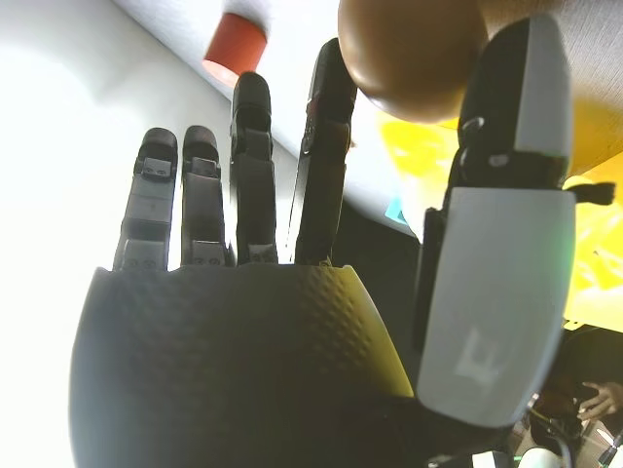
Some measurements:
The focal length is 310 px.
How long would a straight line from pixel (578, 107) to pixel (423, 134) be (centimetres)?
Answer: 6.4
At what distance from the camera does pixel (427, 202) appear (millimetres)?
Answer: 220
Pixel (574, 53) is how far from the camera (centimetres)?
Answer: 10.0
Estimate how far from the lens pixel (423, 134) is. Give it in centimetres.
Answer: 15.8
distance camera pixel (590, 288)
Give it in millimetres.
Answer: 197
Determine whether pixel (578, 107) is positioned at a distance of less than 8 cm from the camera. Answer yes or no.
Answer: No
